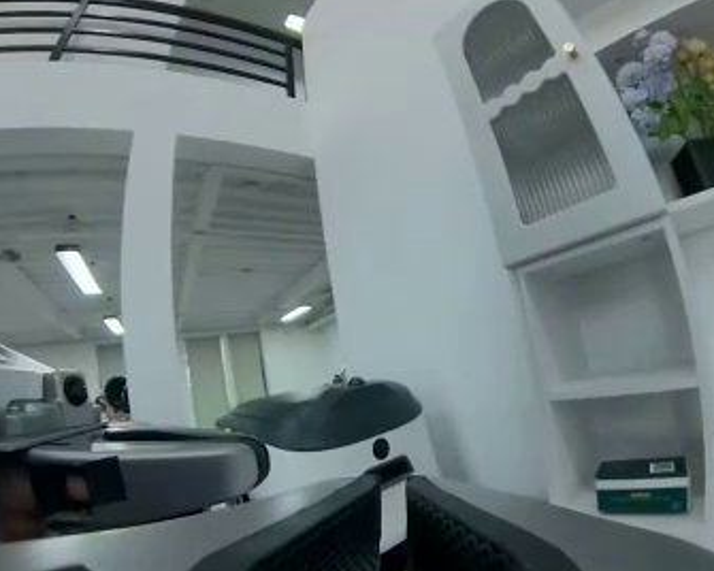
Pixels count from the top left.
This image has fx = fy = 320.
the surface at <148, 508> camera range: 105 millimeters.
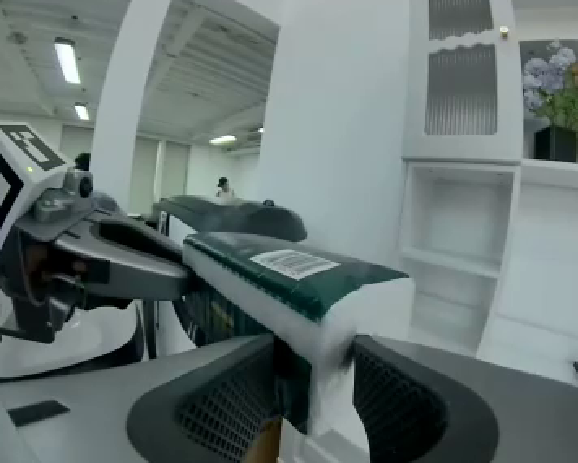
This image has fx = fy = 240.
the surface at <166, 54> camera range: 2027 millimeters.
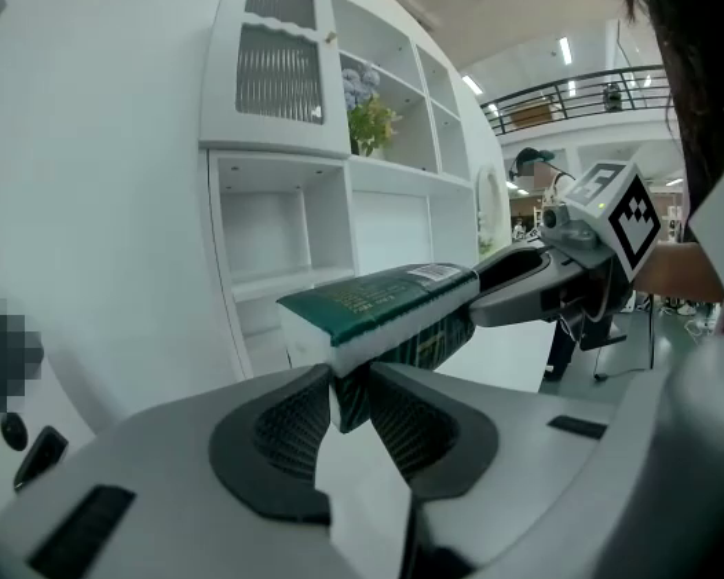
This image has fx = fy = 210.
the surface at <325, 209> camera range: 495 millimeters.
